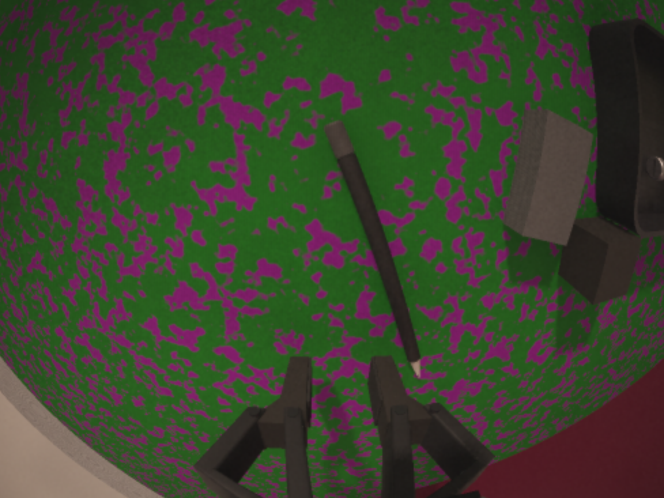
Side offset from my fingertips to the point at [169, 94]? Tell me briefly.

Maybe 8 cm left.

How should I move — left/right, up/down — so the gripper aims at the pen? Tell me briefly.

Approximately 1 cm right and 7 cm up.

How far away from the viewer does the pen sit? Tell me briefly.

I'd say 12 cm.

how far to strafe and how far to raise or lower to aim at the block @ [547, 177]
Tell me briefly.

It needs 9 cm right and 10 cm up.

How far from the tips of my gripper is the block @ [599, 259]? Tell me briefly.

Roughly 15 cm.

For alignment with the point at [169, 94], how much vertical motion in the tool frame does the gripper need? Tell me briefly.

Roughly 13 cm up.

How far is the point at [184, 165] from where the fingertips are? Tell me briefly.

Distance is 12 cm.

